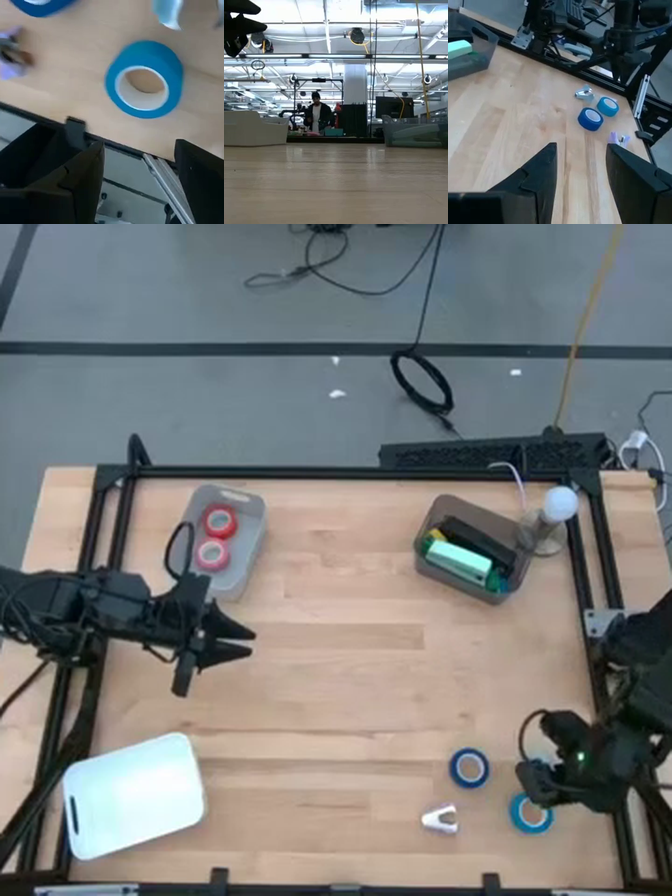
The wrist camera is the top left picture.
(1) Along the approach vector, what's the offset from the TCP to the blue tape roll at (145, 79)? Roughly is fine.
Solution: approx. 4 in
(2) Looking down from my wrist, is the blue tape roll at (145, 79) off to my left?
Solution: no
